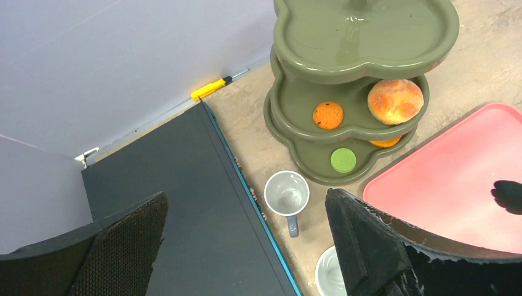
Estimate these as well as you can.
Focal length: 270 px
### Locate the small grey mug relative to the gripper fingertips. Express the answer as x, y, z in millimetres on the camera axes x right, y down, z forward.
(42, 35, 263)

### Describe the bun-like sweet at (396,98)'s position with the gripper's fingertips as the reference point: three values x, y, z in millimetres, camera axes x right, y down, z forward.
(172, -90, 181)

